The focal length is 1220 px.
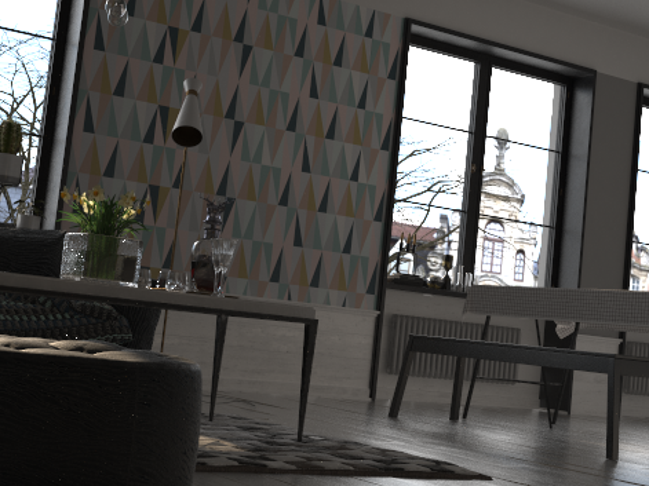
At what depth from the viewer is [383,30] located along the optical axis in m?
8.26

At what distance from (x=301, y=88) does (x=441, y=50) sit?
1385 mm

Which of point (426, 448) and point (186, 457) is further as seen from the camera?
point (426, 448)

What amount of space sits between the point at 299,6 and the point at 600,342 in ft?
11.6

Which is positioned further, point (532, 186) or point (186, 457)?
point (532, 186)

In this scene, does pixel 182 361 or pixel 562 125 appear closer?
pixel 182 361

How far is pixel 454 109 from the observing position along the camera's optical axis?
48.0m

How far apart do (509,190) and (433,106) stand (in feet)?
16.4

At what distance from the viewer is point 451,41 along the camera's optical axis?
8.74 metres

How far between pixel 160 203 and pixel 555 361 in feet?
9.07

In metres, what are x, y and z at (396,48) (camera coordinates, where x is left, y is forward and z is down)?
(-0.49, 8.32, -1.34)

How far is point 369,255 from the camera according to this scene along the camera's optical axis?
26.9 ft

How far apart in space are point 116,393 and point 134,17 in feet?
17.6

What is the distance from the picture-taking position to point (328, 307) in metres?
7.98

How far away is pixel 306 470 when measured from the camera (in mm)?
3678

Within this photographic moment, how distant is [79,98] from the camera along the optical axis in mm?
7093

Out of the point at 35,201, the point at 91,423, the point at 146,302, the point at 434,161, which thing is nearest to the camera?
the point at 91,423

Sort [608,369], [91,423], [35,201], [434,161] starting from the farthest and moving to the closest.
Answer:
[434,161], [35,201], [608,369], [91,423]

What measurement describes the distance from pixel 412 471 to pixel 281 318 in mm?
799

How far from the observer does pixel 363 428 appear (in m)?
5.66

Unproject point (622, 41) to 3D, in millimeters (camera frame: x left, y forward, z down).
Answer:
(-2342, 9502, -1584)

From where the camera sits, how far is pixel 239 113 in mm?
7661

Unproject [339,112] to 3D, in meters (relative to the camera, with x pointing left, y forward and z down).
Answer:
(-0.10, 8.07, -0.87)
